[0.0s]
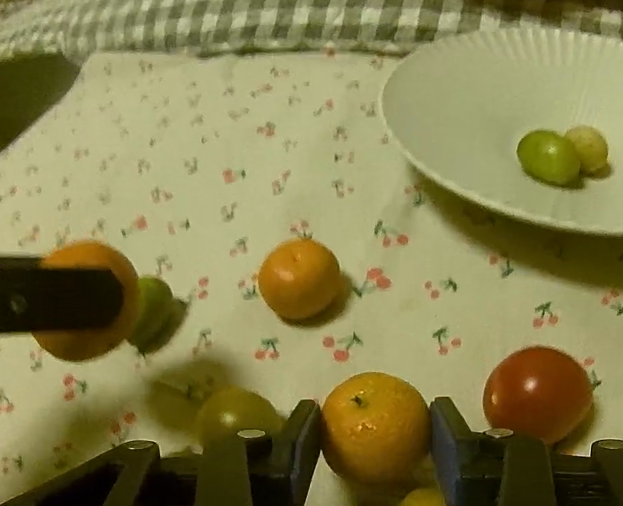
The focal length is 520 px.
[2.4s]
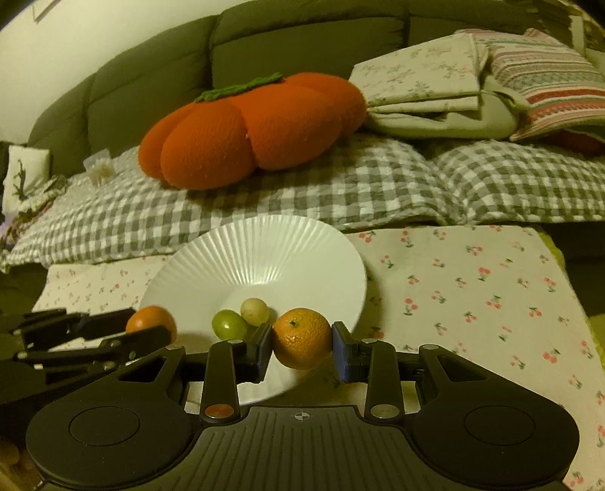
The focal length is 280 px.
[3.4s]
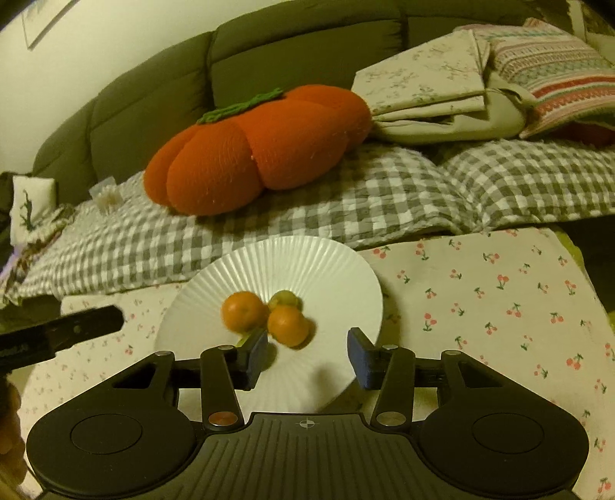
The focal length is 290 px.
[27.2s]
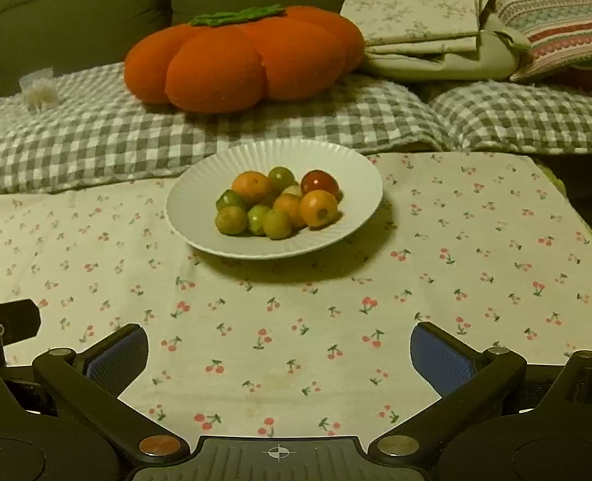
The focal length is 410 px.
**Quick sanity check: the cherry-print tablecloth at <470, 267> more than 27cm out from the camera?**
Yes.

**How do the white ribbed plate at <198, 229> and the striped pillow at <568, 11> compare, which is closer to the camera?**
white ribbed plate

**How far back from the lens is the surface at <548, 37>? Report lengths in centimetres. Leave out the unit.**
51.4

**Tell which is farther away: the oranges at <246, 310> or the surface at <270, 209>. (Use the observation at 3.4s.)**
surface at <270, 209>

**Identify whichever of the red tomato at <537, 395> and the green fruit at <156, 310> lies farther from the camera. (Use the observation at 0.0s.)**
green fruit

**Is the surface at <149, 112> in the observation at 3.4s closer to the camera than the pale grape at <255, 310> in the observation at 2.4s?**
No.

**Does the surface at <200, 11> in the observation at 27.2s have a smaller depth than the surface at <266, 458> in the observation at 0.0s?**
No.

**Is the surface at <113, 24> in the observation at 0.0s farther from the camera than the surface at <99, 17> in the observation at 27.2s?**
No.

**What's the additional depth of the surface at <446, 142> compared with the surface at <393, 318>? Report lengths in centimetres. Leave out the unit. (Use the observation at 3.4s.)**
18.8

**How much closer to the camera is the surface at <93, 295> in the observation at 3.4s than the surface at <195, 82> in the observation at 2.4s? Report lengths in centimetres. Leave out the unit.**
29.3

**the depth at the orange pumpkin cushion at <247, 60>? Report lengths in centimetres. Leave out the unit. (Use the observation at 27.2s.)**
46.0

